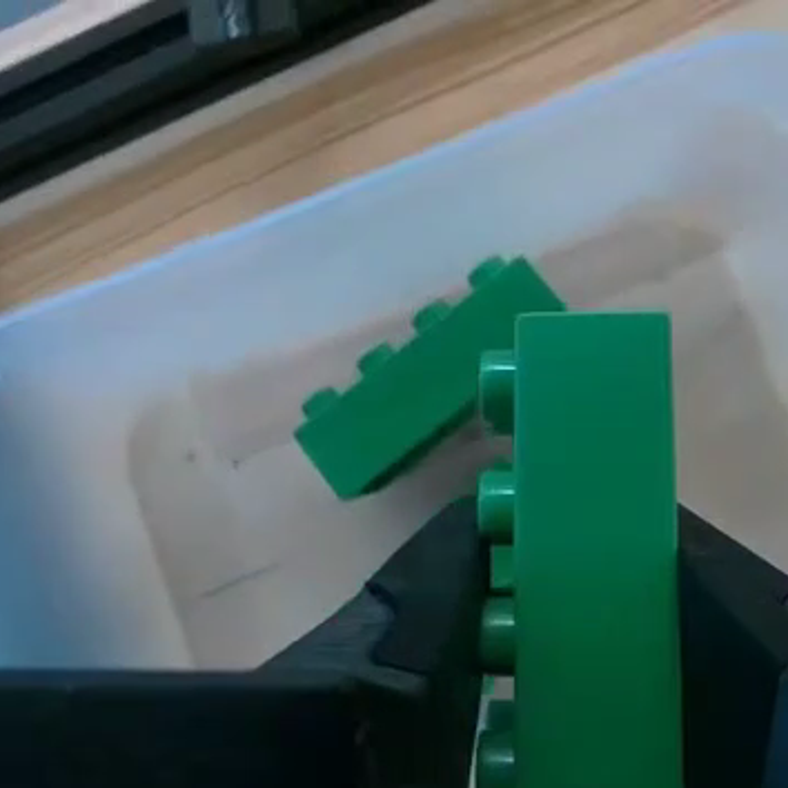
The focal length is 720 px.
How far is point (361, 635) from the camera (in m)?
0.064
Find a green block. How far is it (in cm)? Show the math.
Position in the image: (372, 426)
Edge pixels: (317, 465), (546, 285)
Span in pixels = sqrt((546 - 317)**2 + (465 - 285)**2) = 291 px
Actual span ~ 6.4 cm
Depth = focal length * actual span / span in pixels = 720 * 6.4 / 291 = 15.8 cm
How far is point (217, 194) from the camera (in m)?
0.197
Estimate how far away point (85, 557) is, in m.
0.185
